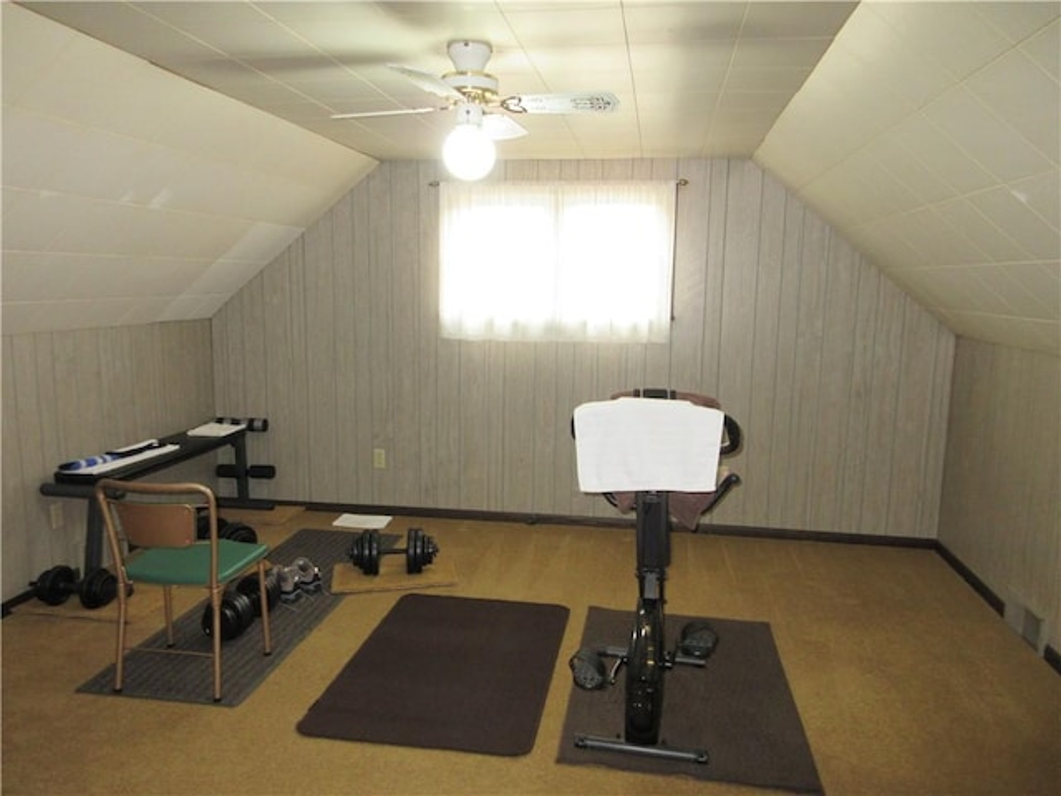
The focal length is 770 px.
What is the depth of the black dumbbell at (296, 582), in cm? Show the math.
Endpoints: (278, 587), (320, 570)
Physical size: about 21.4 cm
Size in the image = sqrt((320 - 278)^2 + (587 - 570)^2) = 45 px
Depth = focal length * physical size / size in the image = 770 * 21.4 / 45 = 366.2 cm
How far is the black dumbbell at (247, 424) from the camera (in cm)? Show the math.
Endpoints: (213, 421), (269, 423)
Physical size: about 36.0 cm
Size in the image = sqrt((269 - 213)^2 + (423 - 421)^2) = 56 px
Depth = focal length * physical size / size in the image = 770 * 36.0 / 56 = 495.0 cm
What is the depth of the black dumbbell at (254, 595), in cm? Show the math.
Endpoints: (235, 589), (277, 576)
Physical size: about 19.6 cm
Size in the image = sqrt((277 - 235)^2 + (589 - 576)^2) = 44 px
Depth = focal length * physical size / size in the image = 770 * 19.6 / 44 = 343.0 cm
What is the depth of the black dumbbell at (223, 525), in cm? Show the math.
Endpoints: (196, 528), (256, 532)
Physical size: about 30.8 cm
Size in the image = sqrt((256 - 196)^2 + (532 - 528)^2) = 60 px
Depth = focal length * physical size / size in the image = 770 * 30.8 / 60 = 395.3 cm
